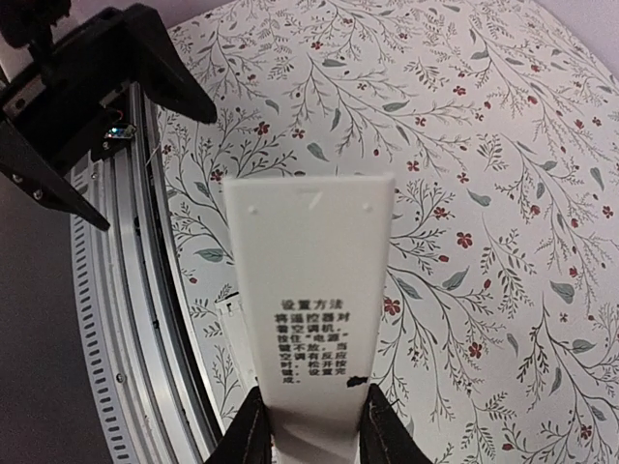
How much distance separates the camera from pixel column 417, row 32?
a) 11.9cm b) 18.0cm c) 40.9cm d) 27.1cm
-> c)
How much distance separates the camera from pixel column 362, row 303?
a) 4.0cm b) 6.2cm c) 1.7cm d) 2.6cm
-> b)
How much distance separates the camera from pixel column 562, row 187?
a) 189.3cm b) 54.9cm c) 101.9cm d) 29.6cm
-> d)
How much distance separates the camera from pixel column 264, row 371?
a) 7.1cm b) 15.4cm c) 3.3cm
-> a)
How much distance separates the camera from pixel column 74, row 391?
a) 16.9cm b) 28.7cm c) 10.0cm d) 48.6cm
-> b)
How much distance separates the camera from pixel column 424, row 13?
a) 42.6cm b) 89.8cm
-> a)
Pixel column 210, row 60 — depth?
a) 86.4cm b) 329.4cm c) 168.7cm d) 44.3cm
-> d)
